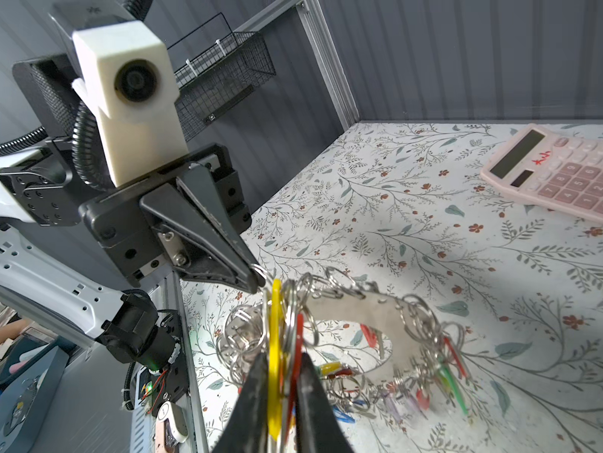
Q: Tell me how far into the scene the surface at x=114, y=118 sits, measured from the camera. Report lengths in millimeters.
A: 110mm.
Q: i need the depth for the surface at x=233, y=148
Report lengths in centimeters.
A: 73.2cm.
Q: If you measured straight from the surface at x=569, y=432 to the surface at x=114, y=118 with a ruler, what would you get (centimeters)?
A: 37.7cm.
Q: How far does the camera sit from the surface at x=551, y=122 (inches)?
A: 18.2in.
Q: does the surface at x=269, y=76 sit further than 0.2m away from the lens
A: Yes.
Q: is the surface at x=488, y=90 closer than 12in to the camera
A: No.
